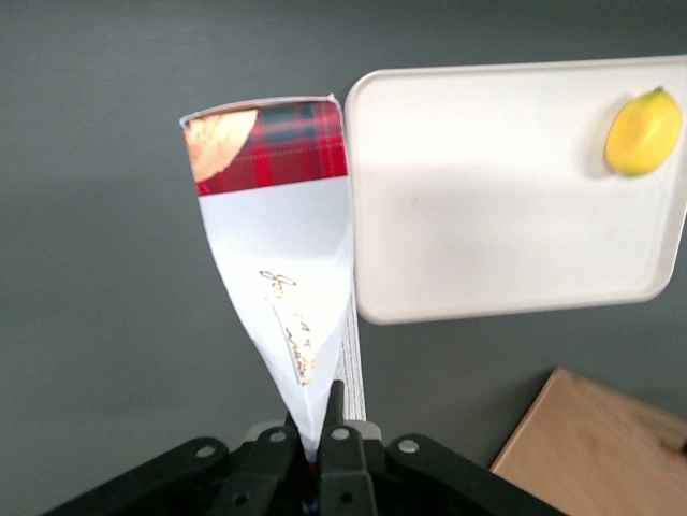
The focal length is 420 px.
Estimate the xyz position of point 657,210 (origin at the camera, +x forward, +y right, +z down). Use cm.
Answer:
(46.2, 34.8, -6.0)

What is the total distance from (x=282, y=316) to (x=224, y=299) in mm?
348

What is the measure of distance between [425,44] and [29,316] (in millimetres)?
489

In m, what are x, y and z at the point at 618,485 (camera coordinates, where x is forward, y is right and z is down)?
(0.392, 0.258, 0.209)

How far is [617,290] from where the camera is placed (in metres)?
0.492

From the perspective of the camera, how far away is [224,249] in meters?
0.121

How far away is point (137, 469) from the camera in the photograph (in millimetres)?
102

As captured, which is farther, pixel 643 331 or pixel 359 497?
pixel 643 331

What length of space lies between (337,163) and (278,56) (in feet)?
1.033

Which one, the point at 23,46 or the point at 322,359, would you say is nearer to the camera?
the point at 322,359

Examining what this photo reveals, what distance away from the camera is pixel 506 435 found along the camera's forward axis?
0.552 meters

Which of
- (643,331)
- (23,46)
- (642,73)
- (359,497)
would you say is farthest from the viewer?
(643,331)

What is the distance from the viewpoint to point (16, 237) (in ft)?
1.347

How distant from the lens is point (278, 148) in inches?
4.61

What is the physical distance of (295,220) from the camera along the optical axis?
0.122 metres

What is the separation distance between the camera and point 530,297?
48.5cm

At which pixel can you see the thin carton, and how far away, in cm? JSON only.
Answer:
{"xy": [281, 243], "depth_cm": 12.3}

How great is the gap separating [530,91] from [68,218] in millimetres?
477
